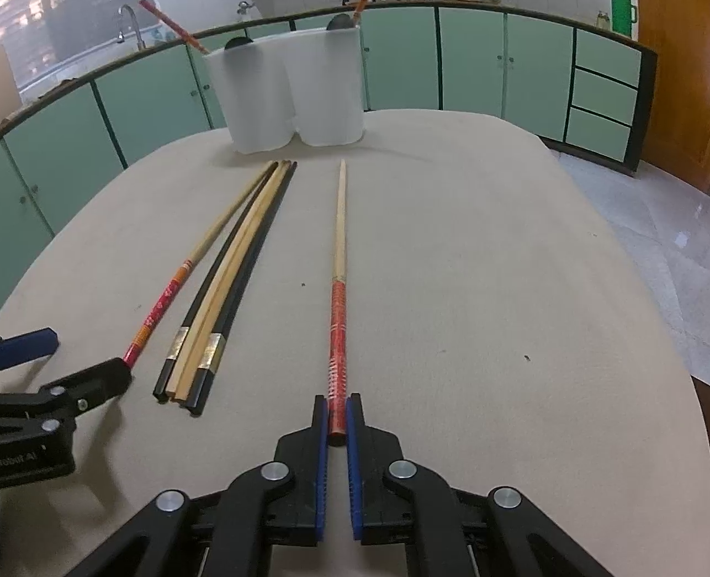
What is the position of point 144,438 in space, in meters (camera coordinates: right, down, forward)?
(-0.095, 0.066, 0.120)

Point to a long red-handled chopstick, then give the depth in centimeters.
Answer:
(338, 295), 16.8 centimeters

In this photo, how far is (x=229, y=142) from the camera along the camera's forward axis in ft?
1.266

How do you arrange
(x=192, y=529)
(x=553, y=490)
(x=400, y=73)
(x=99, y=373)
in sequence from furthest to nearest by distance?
1. (x=400, y=73)
2. (x=99, y=373)
3. (x=553, y=490)
4. (x=192, y=529)

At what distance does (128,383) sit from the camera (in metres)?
0.139

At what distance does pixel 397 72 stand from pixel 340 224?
1.978 meters

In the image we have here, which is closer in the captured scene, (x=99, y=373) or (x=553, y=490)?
(x=553, y=490)

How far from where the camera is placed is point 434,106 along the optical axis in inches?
70.02

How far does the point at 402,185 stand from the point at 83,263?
0.289 meters

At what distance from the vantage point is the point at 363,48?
1679 mm

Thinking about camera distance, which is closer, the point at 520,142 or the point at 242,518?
the point at 242,518

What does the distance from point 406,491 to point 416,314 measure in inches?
3.92

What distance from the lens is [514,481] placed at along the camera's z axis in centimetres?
9.8

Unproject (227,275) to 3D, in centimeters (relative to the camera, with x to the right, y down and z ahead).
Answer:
(-7.3, -0.8, 18.6)

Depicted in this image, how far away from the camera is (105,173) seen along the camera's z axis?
1.081 metres

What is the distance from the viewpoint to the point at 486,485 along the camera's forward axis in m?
0.098

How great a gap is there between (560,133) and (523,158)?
5.643ft

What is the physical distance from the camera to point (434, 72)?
63.69 inches
